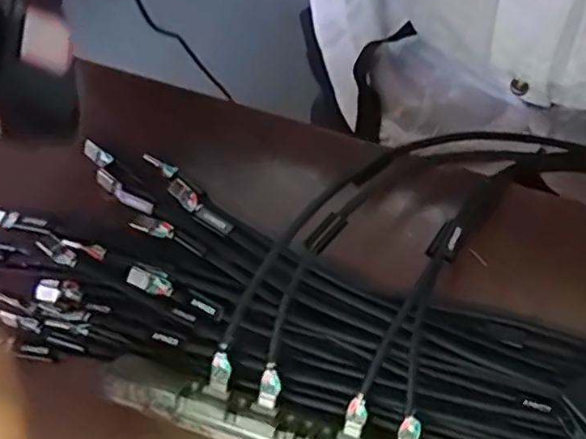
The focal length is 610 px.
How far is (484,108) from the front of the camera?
38.7 centimetres

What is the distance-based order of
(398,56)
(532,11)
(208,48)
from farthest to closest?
(208,48)
(398,56)
(532,11)

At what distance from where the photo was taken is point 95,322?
0.291 metres

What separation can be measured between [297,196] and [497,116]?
155mm

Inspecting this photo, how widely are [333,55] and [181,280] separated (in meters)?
0.247

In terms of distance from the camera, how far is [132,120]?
13.13 inches

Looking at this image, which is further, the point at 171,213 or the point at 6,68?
the point at 171,213

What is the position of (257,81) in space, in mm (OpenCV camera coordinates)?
(-85, -371, 1735)

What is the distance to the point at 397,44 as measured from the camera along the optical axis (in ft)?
1.345

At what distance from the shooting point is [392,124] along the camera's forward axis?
423 mm

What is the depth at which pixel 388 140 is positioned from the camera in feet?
1.407

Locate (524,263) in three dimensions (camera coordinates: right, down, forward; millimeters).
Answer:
(109, 20, 275)

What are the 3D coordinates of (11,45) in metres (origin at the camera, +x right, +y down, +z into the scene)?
(-0.105, -0.066, 0.267)

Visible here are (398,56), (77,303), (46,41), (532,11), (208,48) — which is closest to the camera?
(532,11)

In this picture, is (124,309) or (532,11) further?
(124,309)

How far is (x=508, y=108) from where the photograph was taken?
378 mm

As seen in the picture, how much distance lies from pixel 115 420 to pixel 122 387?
0.110 ft

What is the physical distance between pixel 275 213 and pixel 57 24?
0.120m

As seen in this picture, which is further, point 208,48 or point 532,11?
point 208,48

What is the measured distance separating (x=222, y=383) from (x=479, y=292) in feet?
0.395

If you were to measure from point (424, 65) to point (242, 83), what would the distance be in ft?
4.480

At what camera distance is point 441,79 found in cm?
39.9

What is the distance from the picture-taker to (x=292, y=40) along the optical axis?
173.5 cm
